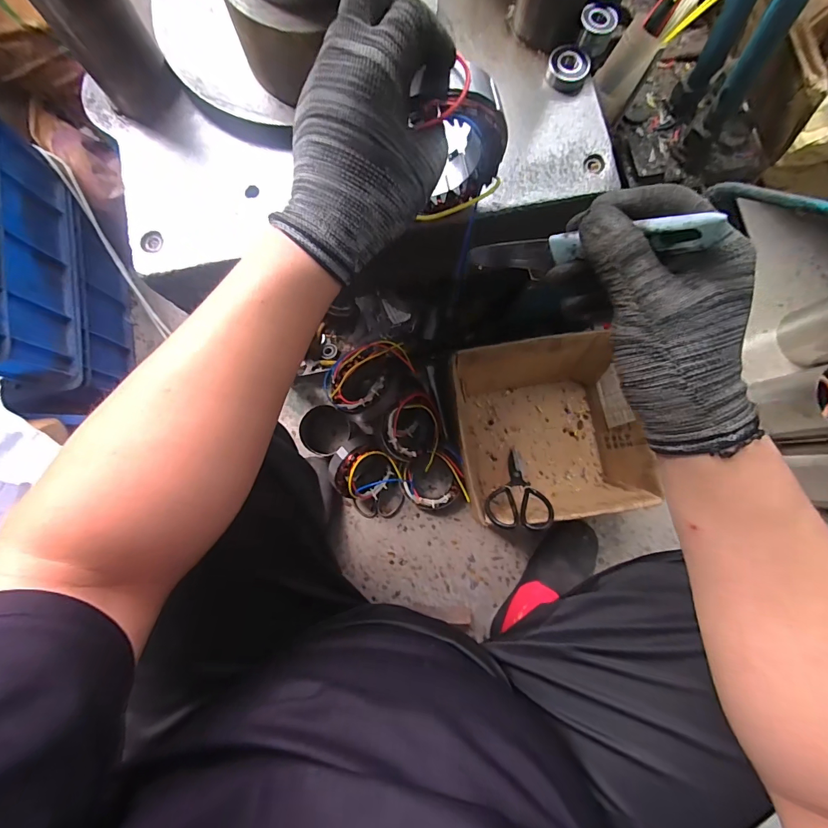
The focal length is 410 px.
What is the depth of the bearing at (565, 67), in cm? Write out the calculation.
Opposite edges: (568, 45), (568, 95)
True size ≈ 4.9 cm
Size in the image = 95 − 45 = 50 px
Distance = focal length × true size ÷ size in the image = 410 × 4.9 ÷ 50 = 40.2 cm
